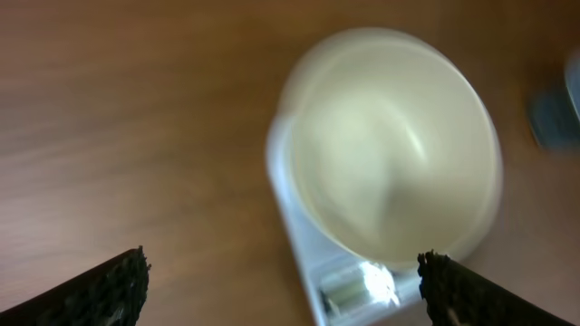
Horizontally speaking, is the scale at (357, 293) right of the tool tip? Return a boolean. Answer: True
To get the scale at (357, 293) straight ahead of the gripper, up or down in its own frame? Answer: Down
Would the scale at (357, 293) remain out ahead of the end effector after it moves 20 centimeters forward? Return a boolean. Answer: False
